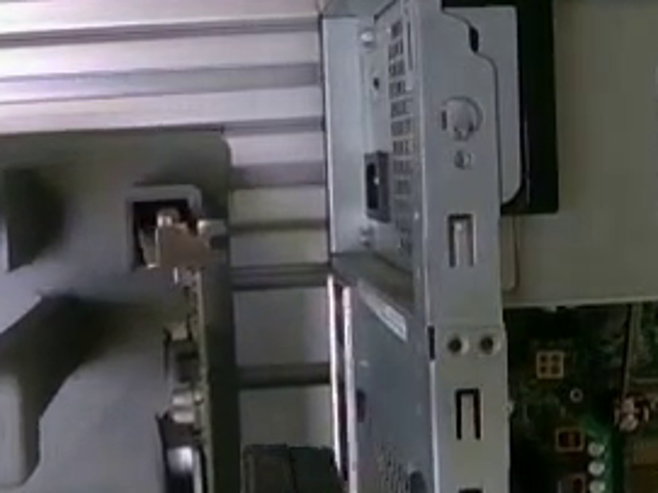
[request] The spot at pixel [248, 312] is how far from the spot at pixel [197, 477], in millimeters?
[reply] 92 mm
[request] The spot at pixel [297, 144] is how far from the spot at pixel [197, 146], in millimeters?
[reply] 39 mm
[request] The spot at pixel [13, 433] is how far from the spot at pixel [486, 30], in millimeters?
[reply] 147 mm
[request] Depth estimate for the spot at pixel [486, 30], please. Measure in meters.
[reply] 0.212 m
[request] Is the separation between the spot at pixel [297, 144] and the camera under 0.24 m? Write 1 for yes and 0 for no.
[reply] 0
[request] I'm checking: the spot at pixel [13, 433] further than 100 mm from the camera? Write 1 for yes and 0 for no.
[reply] 1
